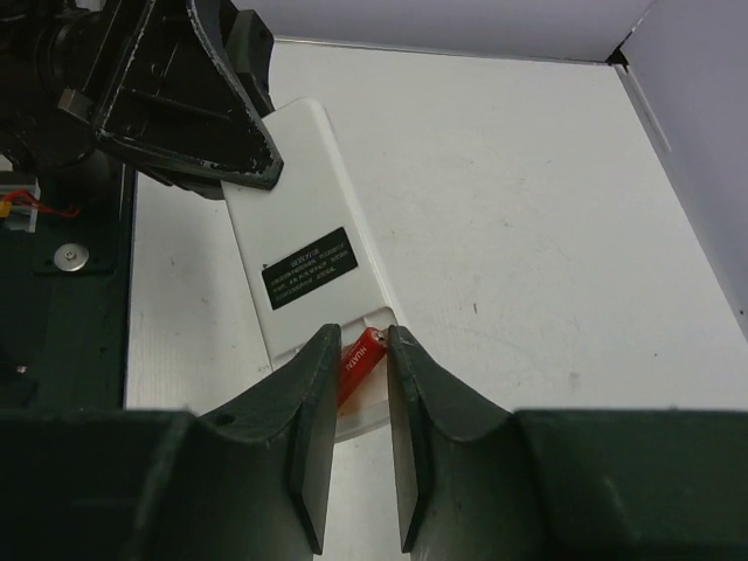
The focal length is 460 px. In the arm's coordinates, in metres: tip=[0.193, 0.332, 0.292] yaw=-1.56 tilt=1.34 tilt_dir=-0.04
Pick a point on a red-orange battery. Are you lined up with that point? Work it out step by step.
Red-orange battery: pixel (367, 351)
Spot straight below the gripper: (358, 343)
Error right in the picture ~ 0.003 m
Error up in the picture ~ -0.002 m
Picture right, in the arm's axes = (cos(yaw), sin(yaw)) = (cos(-1.56), sin(-1.56)) = (0.011, -1.000)
Picture up, in the arm's axes = (-sin(yaw), cos(yaw)) = (1.000, 0.011)
Move = error right * picture right + error up * picture up = 0.003 * (0.011, -1.000) + (-0.002) * (1.000, 0.011) = (-0.002, -0.003) m
New position = tip + move = (0.193, 0.332) + (-0.002, -0.003) = (0.191, 0.329) m
Length of the move = sqrt((-0.002)**2 + (-0.003)**2) = 0.004 m
Lined up (within 0.02 m)? 0.004 < 0.02, so yes
